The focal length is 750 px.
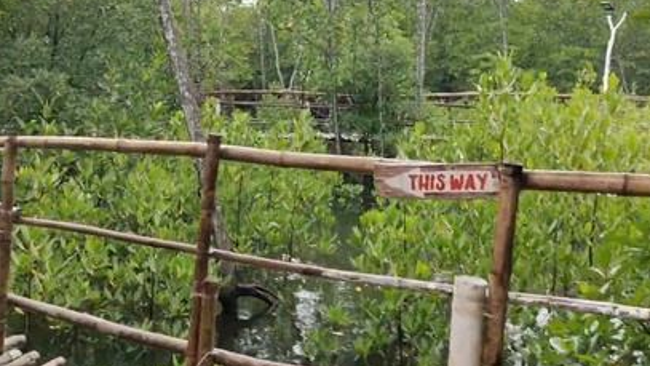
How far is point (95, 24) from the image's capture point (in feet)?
30.0

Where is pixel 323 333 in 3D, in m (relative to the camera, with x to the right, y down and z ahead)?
(-0.01, 1.03, 5.21)

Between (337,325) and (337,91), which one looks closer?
(337,325)

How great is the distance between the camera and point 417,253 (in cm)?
495

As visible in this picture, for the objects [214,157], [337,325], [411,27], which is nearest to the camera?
[214,157]

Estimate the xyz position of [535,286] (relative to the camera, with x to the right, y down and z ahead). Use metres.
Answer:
(1.35, 0.66, 4.83)

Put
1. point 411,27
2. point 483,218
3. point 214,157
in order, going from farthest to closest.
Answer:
1. point 411,27
2. point 483,218
3. point 214,157

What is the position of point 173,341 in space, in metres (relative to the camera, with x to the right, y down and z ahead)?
(-0.48, 0.50, 2.39)

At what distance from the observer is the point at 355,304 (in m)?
6.34

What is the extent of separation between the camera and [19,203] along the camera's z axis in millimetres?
5974

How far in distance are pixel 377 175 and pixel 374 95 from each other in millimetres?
9318

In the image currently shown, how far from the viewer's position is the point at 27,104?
8605mm

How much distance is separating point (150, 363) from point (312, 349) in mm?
1168

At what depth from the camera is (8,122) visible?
8810 millimetres

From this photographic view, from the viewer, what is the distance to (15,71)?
8.68 metres

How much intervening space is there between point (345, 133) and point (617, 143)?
6.64 metres

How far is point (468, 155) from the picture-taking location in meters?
5.43

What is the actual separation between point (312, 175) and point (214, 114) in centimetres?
127

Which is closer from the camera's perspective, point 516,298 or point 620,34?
point 516,298

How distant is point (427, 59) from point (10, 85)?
15048 mm

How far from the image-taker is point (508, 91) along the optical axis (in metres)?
5.22

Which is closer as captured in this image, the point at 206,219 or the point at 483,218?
the point at 206,219

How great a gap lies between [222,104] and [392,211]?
853 centimetres
